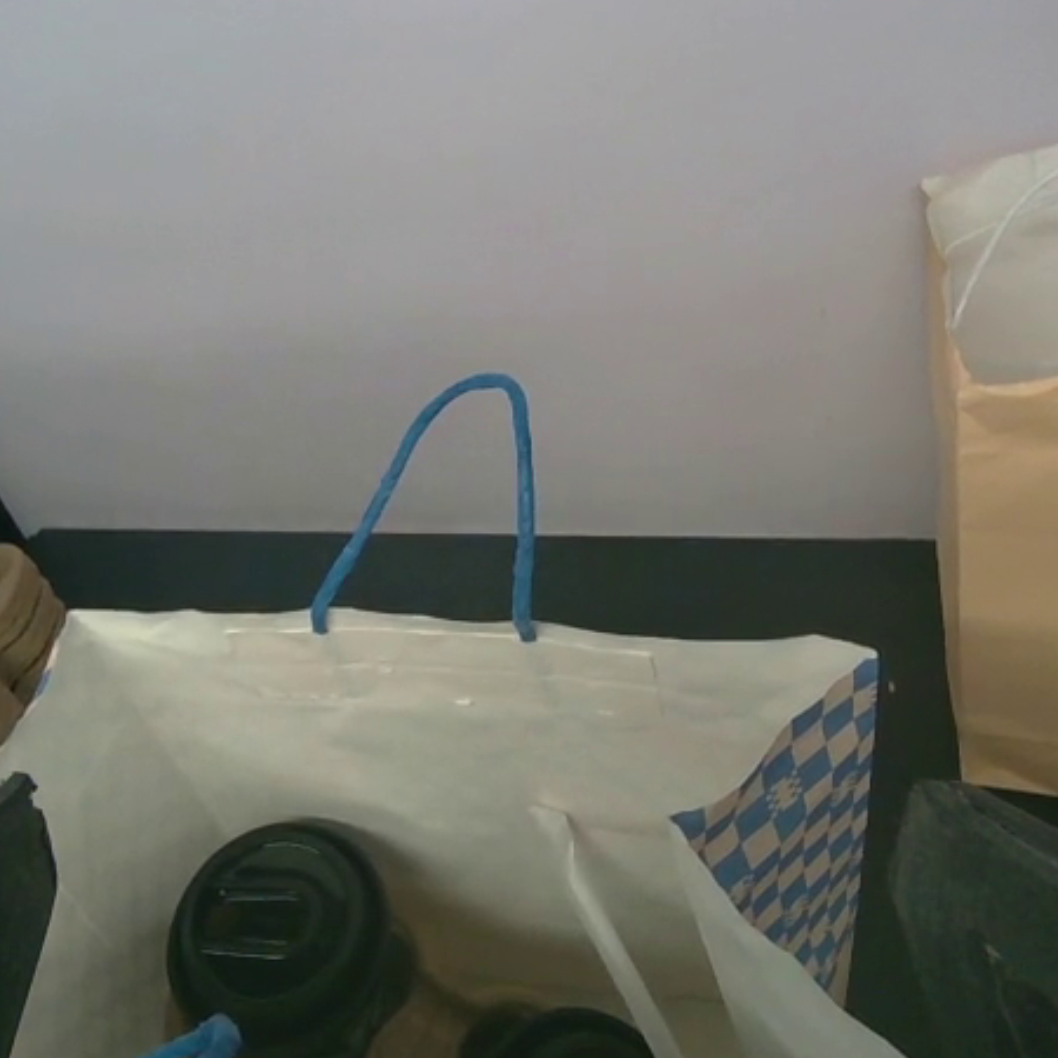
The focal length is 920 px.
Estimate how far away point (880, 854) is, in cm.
48.6
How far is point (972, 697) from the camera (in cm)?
45.9
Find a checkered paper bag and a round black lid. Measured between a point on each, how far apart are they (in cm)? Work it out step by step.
Checkered paper bag: at (605, 821), depth ≈ 35.7 cm
Round black lid: at (280, 920), depth ≈ 35.5 cm
Gap across the image ≈ 13.1 cm
Depth gap = 35.7 - 35.5 = 0.2 cm
Straight-line distance = √(gap across the image² + depth gap²) = √(13.1² + 0.2²) = 13.1 cm
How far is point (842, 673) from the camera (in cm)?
24.8
